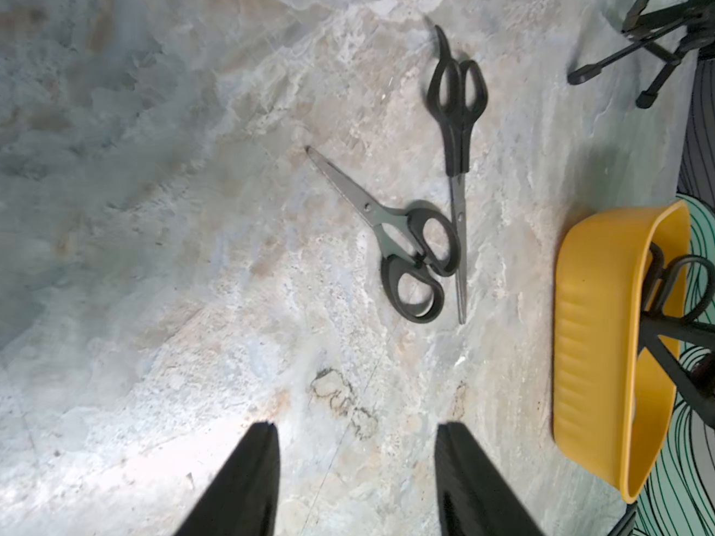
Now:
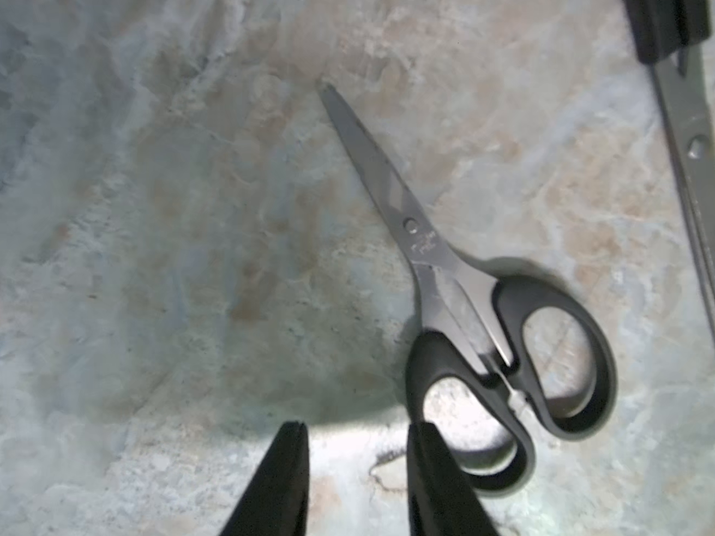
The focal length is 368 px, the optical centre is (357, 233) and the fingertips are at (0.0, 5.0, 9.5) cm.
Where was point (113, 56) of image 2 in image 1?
[217, 84]
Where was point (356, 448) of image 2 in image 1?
[307, 368]
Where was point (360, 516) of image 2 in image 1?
[301, 416]
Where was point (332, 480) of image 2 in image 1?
[290, 390]
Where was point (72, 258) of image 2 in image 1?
[150, 211]
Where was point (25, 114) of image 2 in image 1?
[144, 98]
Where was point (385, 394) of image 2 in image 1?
[328, 331]
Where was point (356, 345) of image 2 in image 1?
[318, 298]
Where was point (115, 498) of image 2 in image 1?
[130, 416]
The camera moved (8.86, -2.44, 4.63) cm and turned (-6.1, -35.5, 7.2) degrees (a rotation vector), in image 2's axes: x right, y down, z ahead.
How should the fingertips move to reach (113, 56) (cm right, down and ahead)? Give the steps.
Same point in image 1: (217, 84)
Lens distortion: small
Corrected for the turn = (217, 84) rotated by (6.1, 35.5, -7.2) degrees = (432, 49)
Shift in x = 432 - 113 = 319 px
Pixels from centre = 432 - 357 = 75 px
Depth = (focal length * move right - pixels from centre * move ahead) / shift = (368 * 8.86 - 75 * 4.63) / 319 = (3260.48 - 347.25) / 319 = 2913.23 / 319 = 9.1 cm
Right of the camera ≈ -6.1 cm
Down from the camera ≈ -4.1 cm
From the fingertips = (right, down, depth) - fingertips = (-6.1, -4.1, 9.1) - (0.0, 5.0, 9.5) = (-6.1, -9.1, -0.4) cm
Between the fingers? no
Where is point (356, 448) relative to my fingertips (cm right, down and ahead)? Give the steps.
Same point in image 1: (307, 368)
Lens distortion: small
Corrected for the turn = (307, 368) rotated by (6.1, 35.5, -7.2) degrees = (566, 329)
Shift in x = 566 - 356 = 210 px
Pixels from centre = 566 - 357 = 209 px
Depth = (focal length * move right - pixels from centre * move ahead) / shift = (368 * 8.86 - 209 * 4.63) / 210 = (3260.48 - 967.67) / 210 = 2292.81 / 210 = 10.9 cm
Right of the camera ≈ 0.0 cm
Down from the camera ≈ 6.0 cm
From the fingertips = (right, down, depth) - fingertips = (0.0, 6.0, 10.9) - (0.0, 5.0, 9.5) = (0.0, 1.0, 1.4) cm
Between the fingers? maybe
